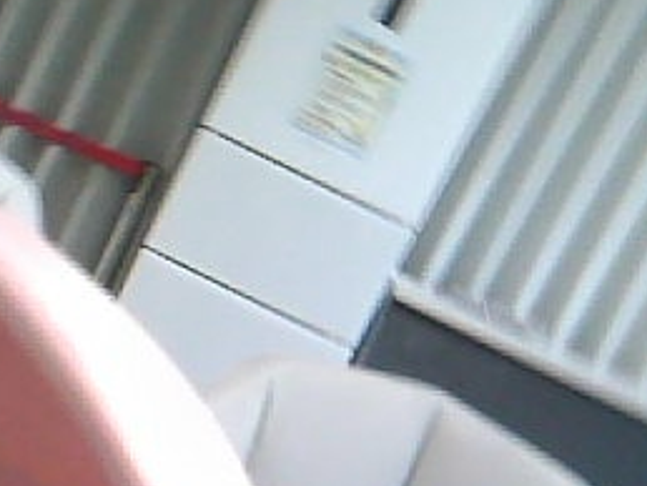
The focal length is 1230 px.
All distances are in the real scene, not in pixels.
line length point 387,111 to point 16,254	298.5 centimetres.
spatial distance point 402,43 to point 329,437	209.9 centimetres.
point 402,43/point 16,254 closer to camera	Point 16,254.
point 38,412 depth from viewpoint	13.5 centimetres.
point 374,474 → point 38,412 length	96.1 centimetres.
